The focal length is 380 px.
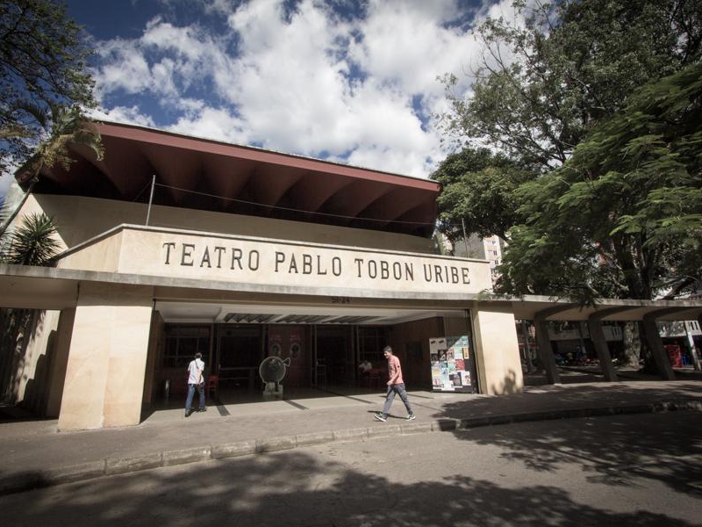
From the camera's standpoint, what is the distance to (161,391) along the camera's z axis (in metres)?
14.0

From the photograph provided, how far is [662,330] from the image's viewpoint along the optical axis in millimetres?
37200

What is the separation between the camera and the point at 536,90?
16.4 metres

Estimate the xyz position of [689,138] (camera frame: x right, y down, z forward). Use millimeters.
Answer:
(5415, -2002, 6046)

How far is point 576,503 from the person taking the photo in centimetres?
377

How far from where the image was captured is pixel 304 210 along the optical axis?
14759 millimetres

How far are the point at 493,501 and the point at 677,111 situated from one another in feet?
20.7

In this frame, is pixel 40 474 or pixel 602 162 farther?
pixel 602 162

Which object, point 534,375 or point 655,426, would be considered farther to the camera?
point 534,375

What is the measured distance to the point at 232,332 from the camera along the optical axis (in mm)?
15480

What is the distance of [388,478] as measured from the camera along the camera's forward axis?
471 cm

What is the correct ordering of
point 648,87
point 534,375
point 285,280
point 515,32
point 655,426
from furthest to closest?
point 534,375 → point 515,32 → point 285,280 → point 655,426 → point 648,87

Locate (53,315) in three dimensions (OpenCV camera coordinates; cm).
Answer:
(-950, 167, 1222)

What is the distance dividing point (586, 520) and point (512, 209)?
15.3 metres

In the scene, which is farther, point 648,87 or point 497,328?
point 497,328

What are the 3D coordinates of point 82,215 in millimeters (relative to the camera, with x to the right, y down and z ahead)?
(-9018, -1602, 12830)

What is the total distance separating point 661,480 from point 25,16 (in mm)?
13191

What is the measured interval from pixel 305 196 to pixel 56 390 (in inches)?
371

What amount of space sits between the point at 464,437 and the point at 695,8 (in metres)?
17.7

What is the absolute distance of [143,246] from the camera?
867 cm

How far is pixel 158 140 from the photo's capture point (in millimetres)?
11254

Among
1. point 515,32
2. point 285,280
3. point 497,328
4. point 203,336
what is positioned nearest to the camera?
point 285,280

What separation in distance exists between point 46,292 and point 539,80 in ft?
63.9
